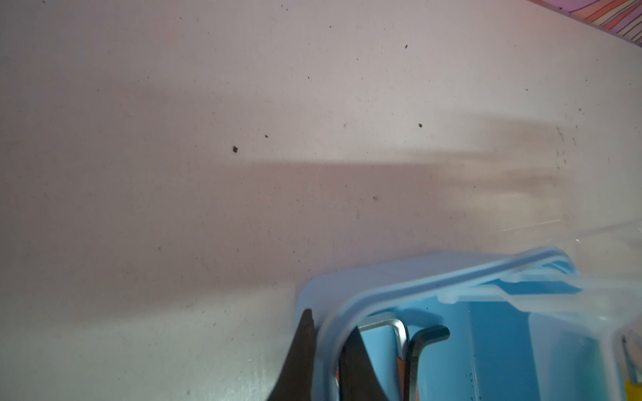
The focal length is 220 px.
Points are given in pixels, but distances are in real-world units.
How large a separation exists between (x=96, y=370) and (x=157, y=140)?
11.1 cm

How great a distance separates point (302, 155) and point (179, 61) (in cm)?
9.0

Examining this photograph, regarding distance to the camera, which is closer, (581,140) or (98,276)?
(98,276)

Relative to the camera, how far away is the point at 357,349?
0.233 feet

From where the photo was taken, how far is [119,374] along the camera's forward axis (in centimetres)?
11.0

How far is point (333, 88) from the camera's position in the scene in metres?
0.17

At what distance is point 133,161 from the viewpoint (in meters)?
0.12

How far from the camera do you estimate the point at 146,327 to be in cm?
11.6

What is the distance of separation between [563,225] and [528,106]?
0.413ft

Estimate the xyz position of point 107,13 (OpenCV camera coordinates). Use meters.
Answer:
(-0.122, -0.097, 0.126)

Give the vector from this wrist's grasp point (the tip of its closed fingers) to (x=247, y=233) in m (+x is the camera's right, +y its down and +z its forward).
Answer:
(-0.045, -0.030, 0.042)

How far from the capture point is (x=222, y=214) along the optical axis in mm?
133

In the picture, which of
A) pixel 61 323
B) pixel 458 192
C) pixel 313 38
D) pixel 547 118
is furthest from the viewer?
pixel 547 118

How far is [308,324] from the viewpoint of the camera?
82 millimetres

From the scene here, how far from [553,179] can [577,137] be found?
0.08 m

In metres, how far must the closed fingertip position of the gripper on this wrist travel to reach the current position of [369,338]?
0.07

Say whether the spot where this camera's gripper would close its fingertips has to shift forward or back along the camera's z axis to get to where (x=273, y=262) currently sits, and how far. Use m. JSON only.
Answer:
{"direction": "forward", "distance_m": 0.046}

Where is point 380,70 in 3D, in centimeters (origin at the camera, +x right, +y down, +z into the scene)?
(4.7, -9.7, 18.4)

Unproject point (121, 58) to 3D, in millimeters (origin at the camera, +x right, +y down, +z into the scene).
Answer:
(-114, -72, 126)

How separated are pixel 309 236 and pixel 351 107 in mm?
95

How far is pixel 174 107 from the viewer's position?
13.1 cm

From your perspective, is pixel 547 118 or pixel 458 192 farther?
pixel 547 118

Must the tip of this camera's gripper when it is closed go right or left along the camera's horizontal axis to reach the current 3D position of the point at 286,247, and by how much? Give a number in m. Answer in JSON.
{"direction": "left", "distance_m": 0.023}

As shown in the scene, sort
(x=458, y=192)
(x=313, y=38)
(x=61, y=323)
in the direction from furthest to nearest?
(x=458, y=192) > (x=313, y=38) > (x=61, y=323)

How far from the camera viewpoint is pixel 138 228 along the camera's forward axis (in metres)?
0.12

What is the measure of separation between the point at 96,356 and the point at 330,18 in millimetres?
241

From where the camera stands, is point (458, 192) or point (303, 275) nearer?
point (303, 275)
